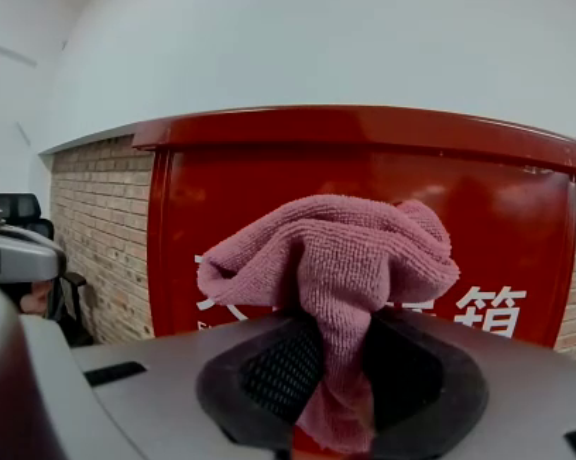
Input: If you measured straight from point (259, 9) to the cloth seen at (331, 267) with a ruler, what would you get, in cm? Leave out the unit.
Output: 39.1
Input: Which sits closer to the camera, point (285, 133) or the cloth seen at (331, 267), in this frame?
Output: cloth seen at (331, 267)
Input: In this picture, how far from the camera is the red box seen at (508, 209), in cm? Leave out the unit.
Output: 7.7
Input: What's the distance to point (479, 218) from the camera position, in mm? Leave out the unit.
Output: 85
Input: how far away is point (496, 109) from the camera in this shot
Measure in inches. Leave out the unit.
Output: 5.4
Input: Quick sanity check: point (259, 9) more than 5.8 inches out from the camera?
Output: Yes
